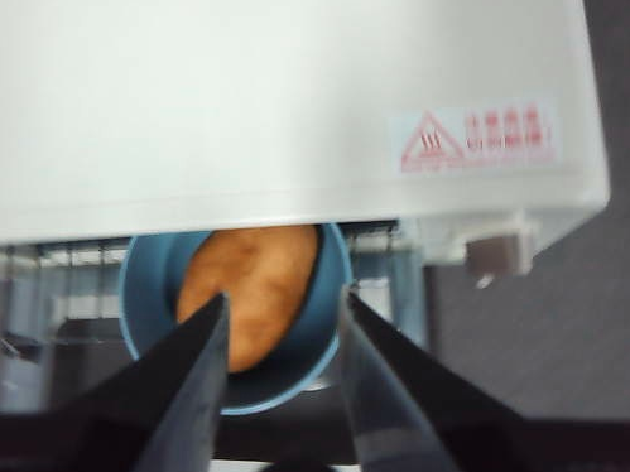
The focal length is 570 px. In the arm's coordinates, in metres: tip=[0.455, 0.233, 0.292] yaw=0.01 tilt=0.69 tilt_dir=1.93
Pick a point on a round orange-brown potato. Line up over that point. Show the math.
Round orange-brown potato: at (250, 293)
Going straight down, the gripper lands at: (343, 323)
Gap right in the picture ≈ -0.055 m
Gap up in the picture ≈ 0.018 m
Picture right, in the arm's axes = (cos(yaw), sin(yaw)) = (cos(0.01), sin(0.01)) = (1.000, 0.010)
Picture up, in the arm's axes = (-sin(yaw), cos(yaw)) = (-0.010, 1.000)
Move = gap right * picture right + gap up * picture up = -0.055 * (1.000, 0.010) + 0.018 * (-0.010, 1.000) = (-0.055, 0.017) m
New position = tip + move = (0.455, 0.233) + (-0.055, 0.017) = (0.400, 0.250) m
Distance to move = sqrt((-0.055)^2 + 0.017^2) = 0.058 m
Already lined up (within 0.02 m)? 0.058 >= 0.02, so no
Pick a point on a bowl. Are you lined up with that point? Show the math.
Bowl: at (148, 307)
Going straight down, the gripper lands at: (343, 323)
Gap right in the picture ≈ -0.117 m
Gap up in the picture ≈ 0.012 m
Picture right, in the arm's axes = (cos(yaw), sin(yaw)) = (cos(0.01), sin(0.01)) = (1.000, 0.010)
Picture up, in the arm's axes = (-sin(yaw), cos(yaw)) = (-0.010, 1.000)
Move = gap right * picture right + gap up * picture up = -0.117 * (1.000, 0.010) + 0.012 * (-0.010, 1.000) = (-0.117, 0.011) m
New position = tip + move = (0.455, 0.233) + (-0.117, 0.011) = (0.338, 0.244) m
Distance to move = sqrt((-0.117)^2 + 0.011^2) = 0.118 m
Lined up (within 0.02 m)? 0.118 >= 0.02, so no
